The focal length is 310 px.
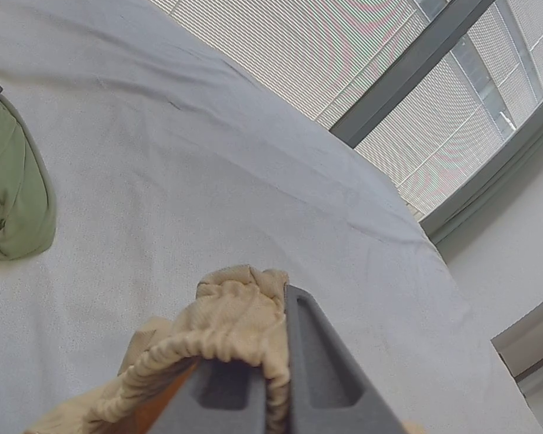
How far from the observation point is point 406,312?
636 mm

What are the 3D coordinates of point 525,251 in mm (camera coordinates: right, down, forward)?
(1518, 299, 1556)

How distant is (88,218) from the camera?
0.902 feet

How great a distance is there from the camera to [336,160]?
3.520ft

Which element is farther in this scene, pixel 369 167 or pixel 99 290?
pixel 369 167

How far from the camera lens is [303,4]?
1.022 meters

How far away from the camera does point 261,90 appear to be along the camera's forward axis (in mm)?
1011

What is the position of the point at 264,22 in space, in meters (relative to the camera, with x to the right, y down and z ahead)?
(-0.028, -0.768, 1.048)

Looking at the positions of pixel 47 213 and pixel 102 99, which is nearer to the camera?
pixel 47 213

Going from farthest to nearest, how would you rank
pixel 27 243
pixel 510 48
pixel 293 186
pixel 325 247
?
pixel 510 48, pixel 293 186, pixel 325 247, pixel 27 243

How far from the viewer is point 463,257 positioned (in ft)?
6.051

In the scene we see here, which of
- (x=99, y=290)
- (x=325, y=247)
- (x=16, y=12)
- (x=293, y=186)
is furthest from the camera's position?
(x=293, y=186)

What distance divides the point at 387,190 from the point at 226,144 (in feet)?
3.301

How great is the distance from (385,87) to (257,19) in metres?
0.700

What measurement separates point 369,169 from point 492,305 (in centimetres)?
121.5

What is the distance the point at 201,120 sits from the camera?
55.4cm

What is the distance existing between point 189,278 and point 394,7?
1.409 metres

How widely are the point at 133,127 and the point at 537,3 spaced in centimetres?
208.8

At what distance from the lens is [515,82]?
1.405 metres

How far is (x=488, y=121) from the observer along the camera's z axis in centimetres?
156.4

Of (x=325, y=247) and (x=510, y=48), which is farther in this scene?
(x=510, y=48)

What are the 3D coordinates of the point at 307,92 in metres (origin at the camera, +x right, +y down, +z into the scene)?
(0.171, -0.577, 1.334)

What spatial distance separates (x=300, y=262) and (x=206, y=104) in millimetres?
385
